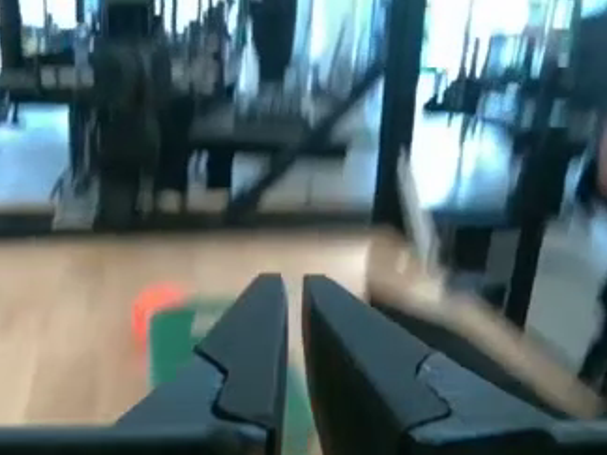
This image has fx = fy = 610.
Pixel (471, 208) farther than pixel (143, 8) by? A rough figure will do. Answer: Pixel (471, 208) is farther by 345 mm.
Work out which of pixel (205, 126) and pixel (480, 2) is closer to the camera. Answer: Pixel (205, 126) is the nearer one.
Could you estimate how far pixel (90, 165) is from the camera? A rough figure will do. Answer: 733 mm or so.
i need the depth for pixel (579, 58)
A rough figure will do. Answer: It's 847 mm away.
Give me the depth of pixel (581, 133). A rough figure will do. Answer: I'd estimate 895 mm.
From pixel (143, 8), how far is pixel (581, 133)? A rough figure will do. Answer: My estimate is 635 mm.
